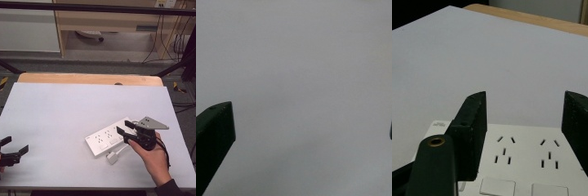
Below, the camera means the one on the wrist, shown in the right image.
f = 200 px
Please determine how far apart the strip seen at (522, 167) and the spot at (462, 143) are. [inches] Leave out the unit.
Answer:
5
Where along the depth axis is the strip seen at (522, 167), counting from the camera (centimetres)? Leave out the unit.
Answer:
18
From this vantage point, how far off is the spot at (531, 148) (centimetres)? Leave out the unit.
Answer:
19
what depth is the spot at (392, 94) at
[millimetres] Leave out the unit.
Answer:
329
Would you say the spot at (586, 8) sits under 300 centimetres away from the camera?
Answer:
Yes
